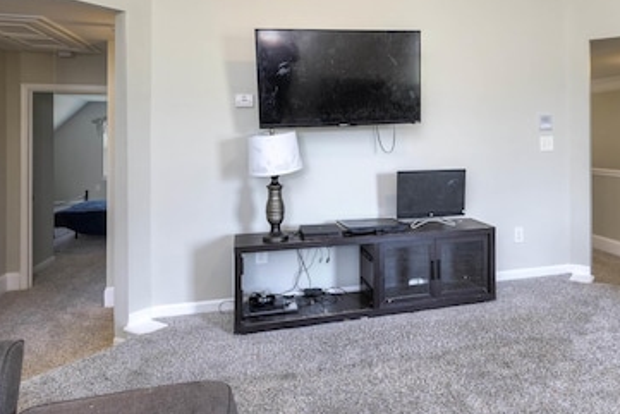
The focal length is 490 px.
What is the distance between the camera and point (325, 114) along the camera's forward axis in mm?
3312

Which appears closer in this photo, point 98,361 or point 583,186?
point 98,361

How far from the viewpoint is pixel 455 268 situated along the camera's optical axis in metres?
3.48

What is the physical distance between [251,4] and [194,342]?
2203mm

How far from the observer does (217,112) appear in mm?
3497

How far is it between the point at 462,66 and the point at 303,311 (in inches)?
85.2

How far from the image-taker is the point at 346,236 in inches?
128

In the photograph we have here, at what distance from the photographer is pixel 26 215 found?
5.58m

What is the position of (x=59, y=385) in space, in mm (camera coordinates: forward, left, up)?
(2709, 1131, -813)

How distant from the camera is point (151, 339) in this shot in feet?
10.7

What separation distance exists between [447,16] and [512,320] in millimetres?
2280

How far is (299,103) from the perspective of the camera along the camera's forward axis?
3280 millimetres

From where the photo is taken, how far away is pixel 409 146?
3669mm

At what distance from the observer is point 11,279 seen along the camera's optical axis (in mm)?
5661

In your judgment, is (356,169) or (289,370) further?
(356,169)

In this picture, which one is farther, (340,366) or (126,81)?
(126,81)

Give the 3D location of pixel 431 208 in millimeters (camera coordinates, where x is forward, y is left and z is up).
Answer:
(3570, -914, -10)

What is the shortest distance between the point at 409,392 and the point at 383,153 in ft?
6.02

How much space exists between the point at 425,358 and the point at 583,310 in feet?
4.30

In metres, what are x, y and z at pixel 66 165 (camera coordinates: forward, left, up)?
(10.07, 4.34, 0.84)

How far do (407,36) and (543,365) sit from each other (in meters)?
2.21
